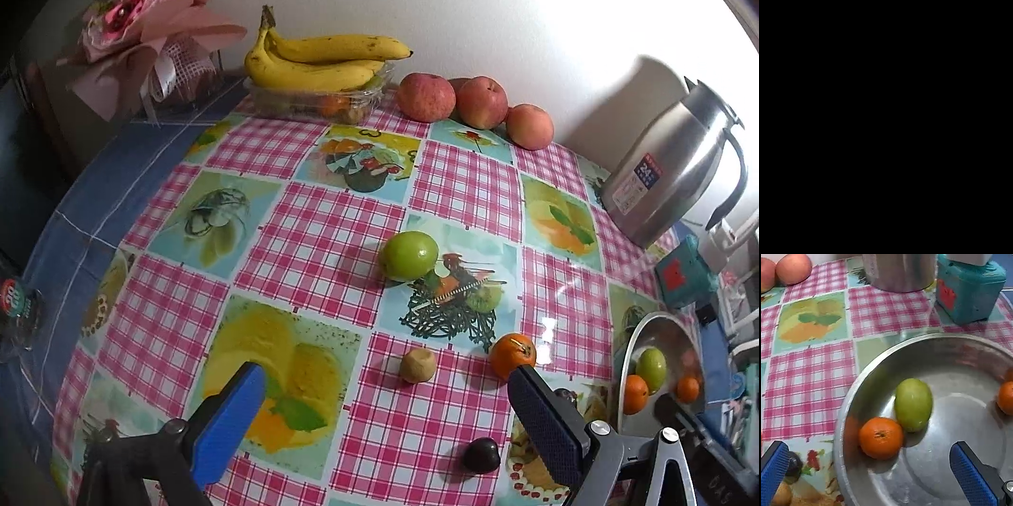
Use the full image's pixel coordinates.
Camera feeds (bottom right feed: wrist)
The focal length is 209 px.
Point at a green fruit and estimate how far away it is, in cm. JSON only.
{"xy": [912, 404], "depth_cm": 18.3}
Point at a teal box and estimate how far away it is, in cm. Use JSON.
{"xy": [969, 294], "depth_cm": 21.7}
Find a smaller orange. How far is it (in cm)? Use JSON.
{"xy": [1012, 398], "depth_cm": 17.9}
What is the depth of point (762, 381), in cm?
26.1
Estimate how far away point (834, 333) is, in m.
0.283
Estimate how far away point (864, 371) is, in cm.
20.9
